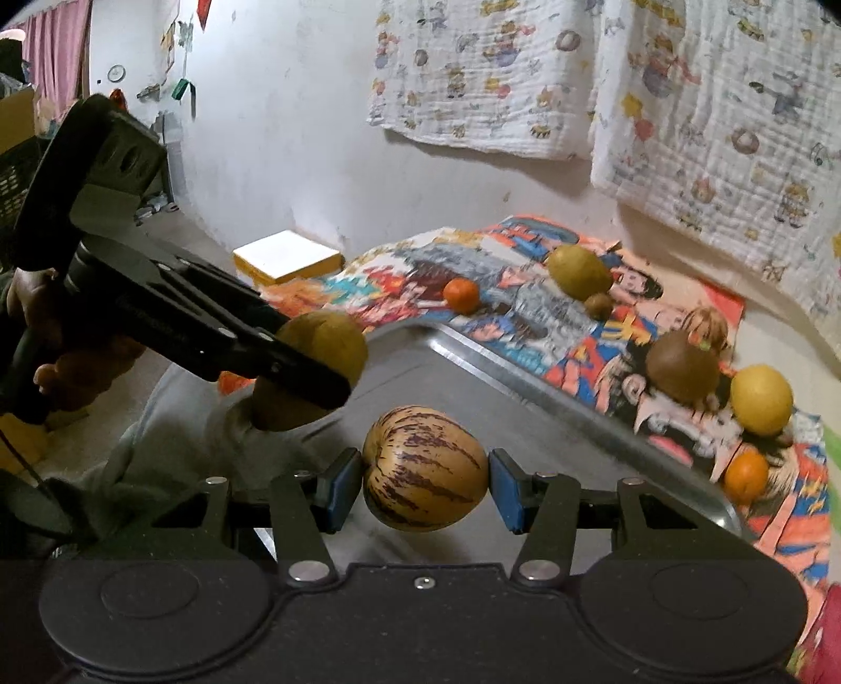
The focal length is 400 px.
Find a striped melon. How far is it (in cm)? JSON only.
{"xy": [427, 466], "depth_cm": 11.6}
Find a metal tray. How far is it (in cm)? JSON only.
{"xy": [419, 362], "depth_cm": 29.9}
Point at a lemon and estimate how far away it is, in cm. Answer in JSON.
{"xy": [760, 393], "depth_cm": 22.3}
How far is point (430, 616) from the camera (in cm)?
4.7
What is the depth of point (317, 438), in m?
0.234
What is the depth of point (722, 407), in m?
0.263
